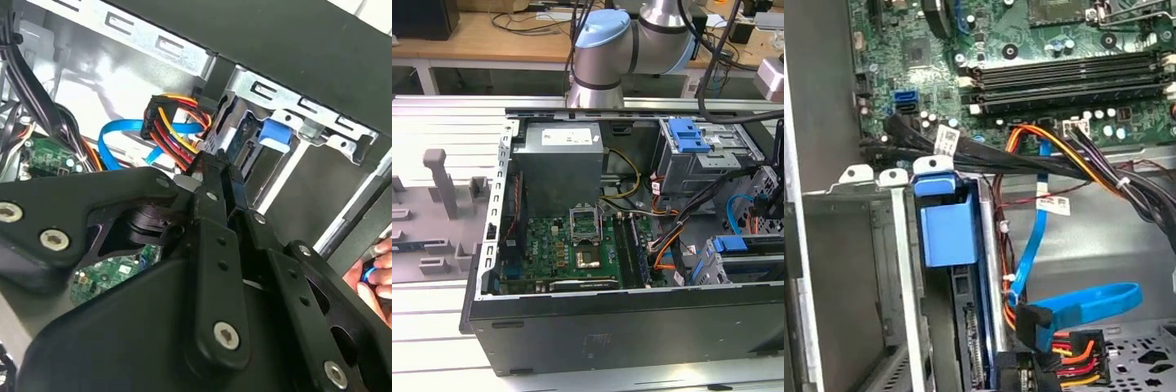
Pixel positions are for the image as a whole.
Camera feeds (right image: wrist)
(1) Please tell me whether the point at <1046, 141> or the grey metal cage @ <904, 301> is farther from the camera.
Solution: point at <1046, 141>
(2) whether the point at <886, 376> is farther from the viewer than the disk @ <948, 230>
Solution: yes
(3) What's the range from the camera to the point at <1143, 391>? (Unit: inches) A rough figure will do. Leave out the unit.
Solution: 9
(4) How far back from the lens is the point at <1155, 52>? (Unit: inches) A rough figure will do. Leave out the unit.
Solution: 12
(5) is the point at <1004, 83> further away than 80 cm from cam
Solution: no
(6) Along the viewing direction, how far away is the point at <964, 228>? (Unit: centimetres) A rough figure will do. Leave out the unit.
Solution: 18
